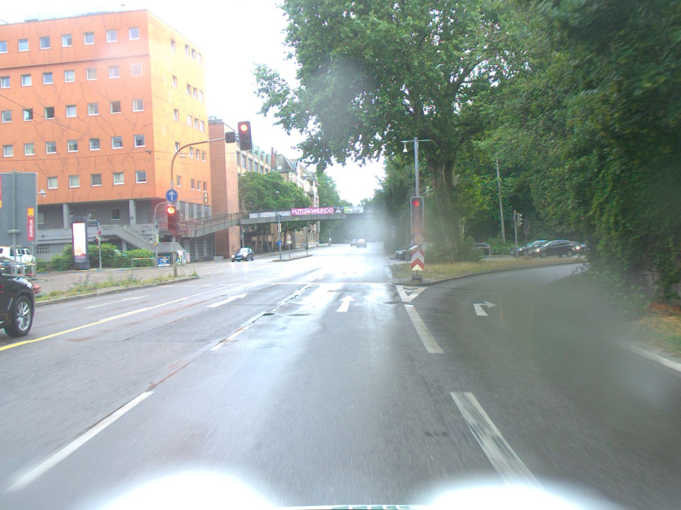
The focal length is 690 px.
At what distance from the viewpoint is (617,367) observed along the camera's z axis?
875 cm

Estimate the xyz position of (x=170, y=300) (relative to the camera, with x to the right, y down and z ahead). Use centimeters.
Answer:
(-500, 127, 2028)

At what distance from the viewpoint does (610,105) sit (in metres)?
12.2

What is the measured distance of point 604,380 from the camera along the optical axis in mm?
7916

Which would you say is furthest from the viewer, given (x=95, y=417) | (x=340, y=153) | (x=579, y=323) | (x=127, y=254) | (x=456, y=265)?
(x=127, y=254)

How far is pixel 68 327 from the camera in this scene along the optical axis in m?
13.6

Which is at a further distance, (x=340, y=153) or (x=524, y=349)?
(x=340, y=153)

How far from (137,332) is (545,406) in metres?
7.98

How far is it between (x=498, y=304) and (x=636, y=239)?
4.16m

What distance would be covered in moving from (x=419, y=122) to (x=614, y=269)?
25.2 m

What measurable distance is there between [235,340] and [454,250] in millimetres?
34581

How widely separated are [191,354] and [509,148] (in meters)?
14.0

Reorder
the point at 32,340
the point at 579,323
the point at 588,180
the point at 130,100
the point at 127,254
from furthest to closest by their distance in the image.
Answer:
1. the point at 130,100
2. the point at 127,254
3. the point at 588,180
4. the point at 579,323
5. the point at 32,340

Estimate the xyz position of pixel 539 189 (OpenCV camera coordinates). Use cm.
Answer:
(701, -219, 2404)

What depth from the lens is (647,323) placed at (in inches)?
468

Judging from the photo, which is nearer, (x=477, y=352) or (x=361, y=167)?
(x=477, y=352)

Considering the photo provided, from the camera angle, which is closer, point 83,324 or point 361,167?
point 83,324

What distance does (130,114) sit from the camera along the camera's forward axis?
262 feet

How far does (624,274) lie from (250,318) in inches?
352

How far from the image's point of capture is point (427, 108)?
43.3m

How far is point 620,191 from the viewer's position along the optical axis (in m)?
16.2

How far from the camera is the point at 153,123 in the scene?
7936 centimetres

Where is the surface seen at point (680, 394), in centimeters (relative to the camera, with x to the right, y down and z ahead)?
(351, 138, 706)
